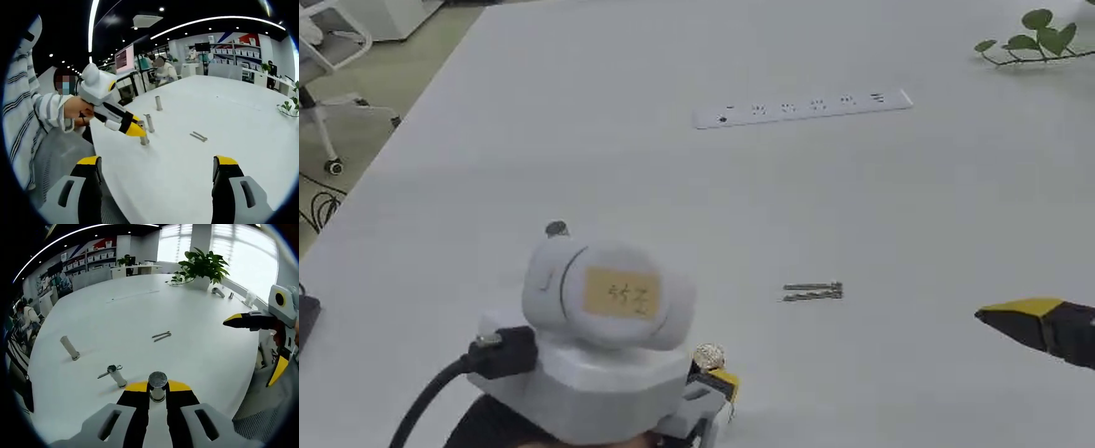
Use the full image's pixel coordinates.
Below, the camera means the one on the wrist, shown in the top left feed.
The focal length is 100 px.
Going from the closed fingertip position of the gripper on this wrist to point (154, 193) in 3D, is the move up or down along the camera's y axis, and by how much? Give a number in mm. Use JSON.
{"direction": "down", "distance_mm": 93}

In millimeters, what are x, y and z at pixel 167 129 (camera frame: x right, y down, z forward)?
(42, 52, 316)

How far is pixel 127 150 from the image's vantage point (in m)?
0.27

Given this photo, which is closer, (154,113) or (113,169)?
(113,169)

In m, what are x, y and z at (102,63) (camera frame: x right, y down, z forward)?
(-3.008, -2.941, 4.625)

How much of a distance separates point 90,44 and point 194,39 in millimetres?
5088

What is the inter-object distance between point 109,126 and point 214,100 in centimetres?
46.0

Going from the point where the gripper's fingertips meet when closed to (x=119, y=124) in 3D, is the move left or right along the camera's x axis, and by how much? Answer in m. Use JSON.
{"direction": "left", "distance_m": 0.077}

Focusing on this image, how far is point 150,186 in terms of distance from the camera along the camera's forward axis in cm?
16.3

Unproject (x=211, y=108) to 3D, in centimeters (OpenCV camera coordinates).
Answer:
(23.7, -2.1, 36.5)

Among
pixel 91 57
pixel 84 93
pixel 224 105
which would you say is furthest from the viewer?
pixel 91 57

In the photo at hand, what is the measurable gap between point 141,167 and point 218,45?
5.48 m

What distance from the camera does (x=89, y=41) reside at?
252.5cm

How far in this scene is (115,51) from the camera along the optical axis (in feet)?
14.18

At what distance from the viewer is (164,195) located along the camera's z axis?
14.1cm

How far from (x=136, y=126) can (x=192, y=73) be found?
348.1 centimetres

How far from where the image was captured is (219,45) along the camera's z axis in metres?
3.10

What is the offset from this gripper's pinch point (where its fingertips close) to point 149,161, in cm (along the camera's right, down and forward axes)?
(-1.7, 5.5, 9.7)

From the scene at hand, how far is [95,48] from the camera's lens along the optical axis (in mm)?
3314

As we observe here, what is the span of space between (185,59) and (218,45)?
2.15m

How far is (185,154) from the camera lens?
0.713ft

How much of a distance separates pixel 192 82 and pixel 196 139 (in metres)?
0.65

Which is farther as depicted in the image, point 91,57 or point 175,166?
point 91,57

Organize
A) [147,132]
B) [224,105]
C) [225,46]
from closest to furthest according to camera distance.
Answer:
[147,132], [224,105], [225,46]

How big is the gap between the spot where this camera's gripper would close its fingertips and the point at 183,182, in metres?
0.10

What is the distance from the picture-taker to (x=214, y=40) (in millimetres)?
3166

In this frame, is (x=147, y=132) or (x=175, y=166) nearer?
(x=175, y=166)
